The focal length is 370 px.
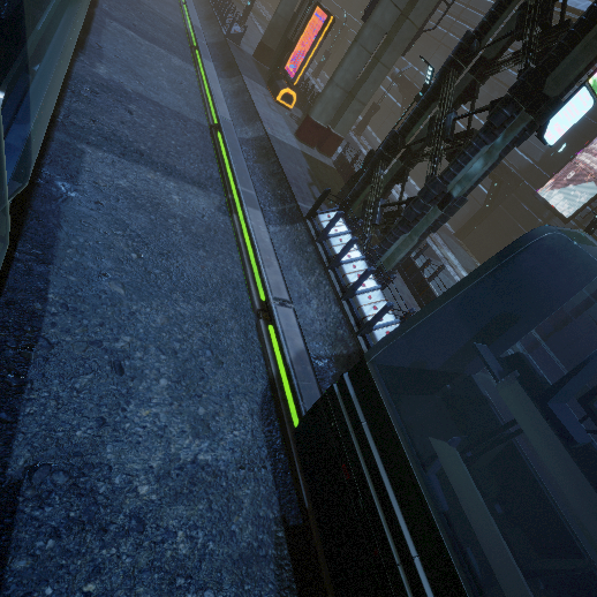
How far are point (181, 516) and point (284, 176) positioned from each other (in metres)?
11.4

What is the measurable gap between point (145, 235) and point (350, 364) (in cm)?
585

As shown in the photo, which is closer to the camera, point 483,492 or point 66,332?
point 483,492

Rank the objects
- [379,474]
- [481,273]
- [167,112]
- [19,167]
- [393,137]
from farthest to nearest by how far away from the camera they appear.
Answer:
[167,112]
[393,137]
[19,167]
[379,474]
[481,273]

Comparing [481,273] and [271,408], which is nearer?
[481,273]

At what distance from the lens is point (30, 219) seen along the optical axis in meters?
7.70

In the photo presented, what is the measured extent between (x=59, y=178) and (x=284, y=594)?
9.49 metres

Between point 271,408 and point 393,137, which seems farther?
point 393,137

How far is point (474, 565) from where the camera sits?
13.3 ft

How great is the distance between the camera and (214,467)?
633 centimetres

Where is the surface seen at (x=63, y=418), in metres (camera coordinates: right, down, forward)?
(-3.37, 1.74, 5.66)

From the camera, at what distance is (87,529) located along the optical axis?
16.3ft

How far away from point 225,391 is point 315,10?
20.9 metres

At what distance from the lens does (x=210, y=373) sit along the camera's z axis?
24.6 ft

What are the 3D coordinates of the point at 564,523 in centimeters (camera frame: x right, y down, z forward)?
(363, 307, 482)

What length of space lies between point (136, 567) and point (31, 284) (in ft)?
15.9

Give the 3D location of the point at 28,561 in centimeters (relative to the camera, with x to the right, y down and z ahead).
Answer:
(-305, 300, 452)

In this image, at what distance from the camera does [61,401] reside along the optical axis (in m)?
5.80

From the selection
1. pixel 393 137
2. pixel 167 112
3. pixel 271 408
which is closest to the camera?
pixel 271 408

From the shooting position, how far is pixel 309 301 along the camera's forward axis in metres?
10.3

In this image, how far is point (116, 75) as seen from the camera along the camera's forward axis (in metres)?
14.1

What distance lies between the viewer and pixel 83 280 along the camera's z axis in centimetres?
740

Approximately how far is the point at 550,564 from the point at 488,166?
8.49 m
